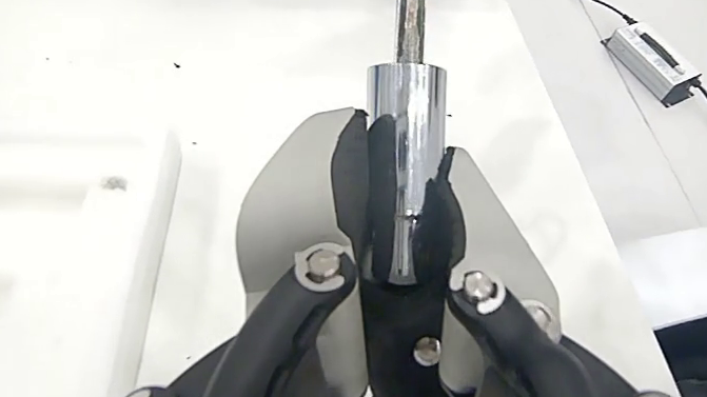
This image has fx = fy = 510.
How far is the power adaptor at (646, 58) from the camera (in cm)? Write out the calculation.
True span ~ 28.9 cm
Edge pixels: (615, 31), (690, 96)
Apparent span = sqrt((690 - 615)**2 + (96 - 31)**2) = 99 px
Distance = focal length * true span / apparent span = 510 * 28.9 / 99 = 148.9 cm
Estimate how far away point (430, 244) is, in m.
0.106
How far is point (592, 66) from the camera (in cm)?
150.3
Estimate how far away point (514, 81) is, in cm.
52.2
